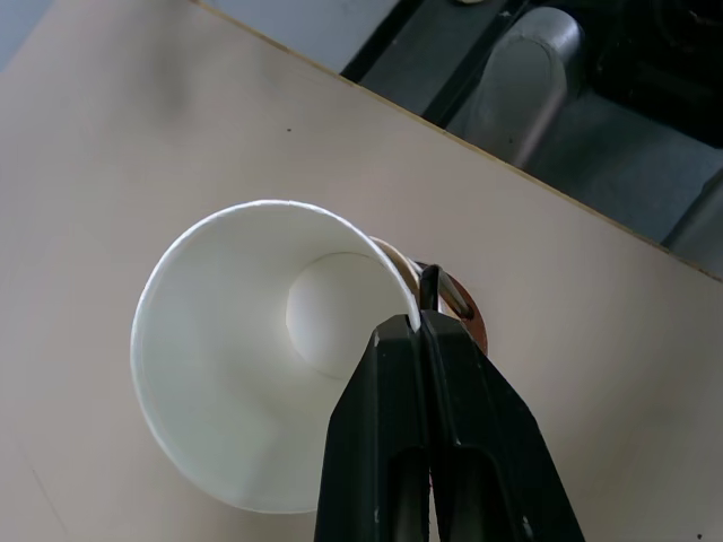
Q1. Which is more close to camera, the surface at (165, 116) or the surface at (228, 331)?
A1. surface at (228, 331)

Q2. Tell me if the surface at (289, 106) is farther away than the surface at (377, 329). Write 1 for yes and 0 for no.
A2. 1

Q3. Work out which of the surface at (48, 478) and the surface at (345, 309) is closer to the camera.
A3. surface at (345, 309)

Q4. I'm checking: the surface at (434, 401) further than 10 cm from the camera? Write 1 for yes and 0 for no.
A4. 0

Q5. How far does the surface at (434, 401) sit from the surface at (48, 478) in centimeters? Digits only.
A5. 39.4

